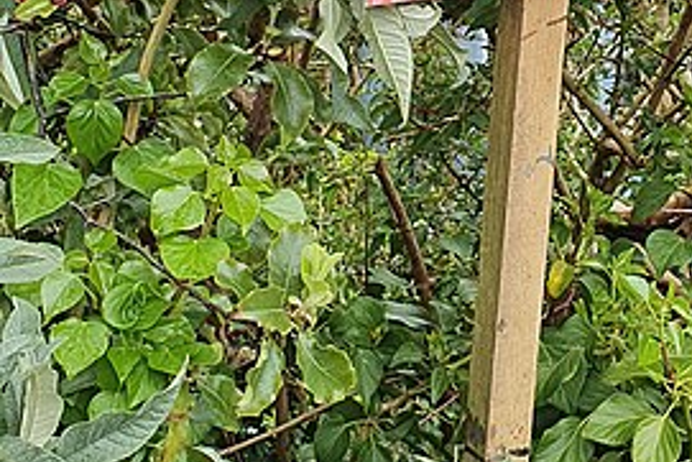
Out of the wooden stake and the green leaf at (116, 430), which is closer in? Answer in a sentence.

Between the wooden stake and the green leaf at (116, 430), the lens is nearest to the green leaf.

